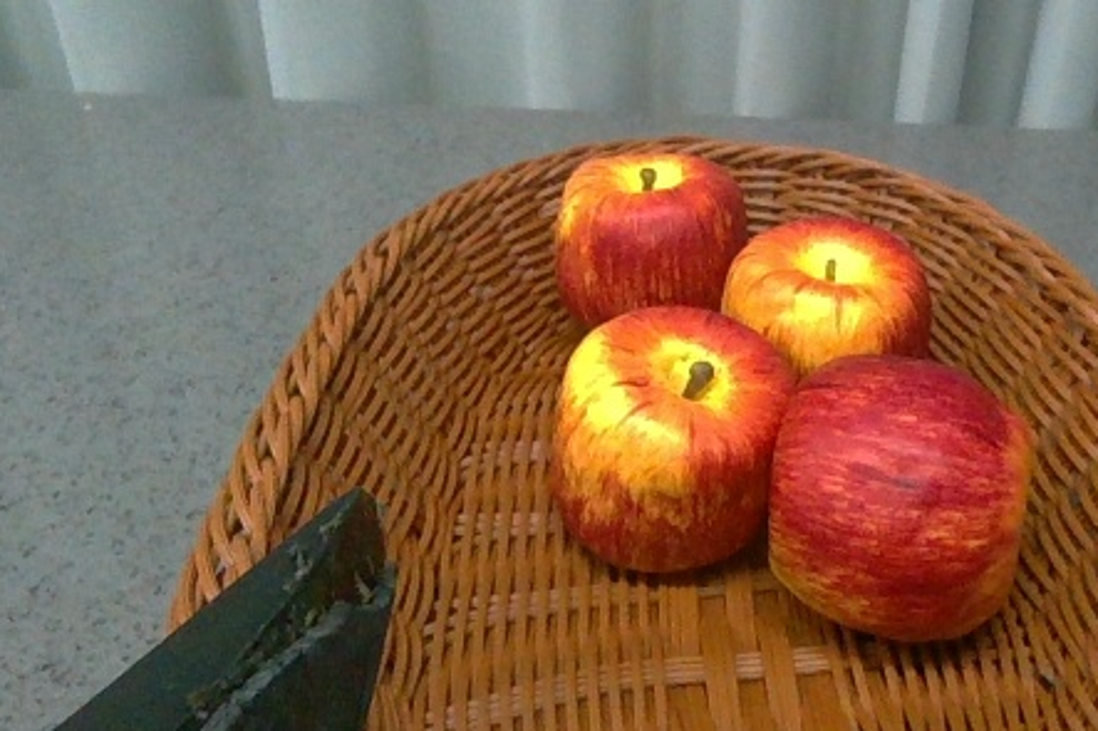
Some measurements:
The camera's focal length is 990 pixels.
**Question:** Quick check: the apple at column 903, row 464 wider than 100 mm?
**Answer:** No

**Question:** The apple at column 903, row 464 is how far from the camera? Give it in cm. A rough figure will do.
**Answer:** About 22 cm

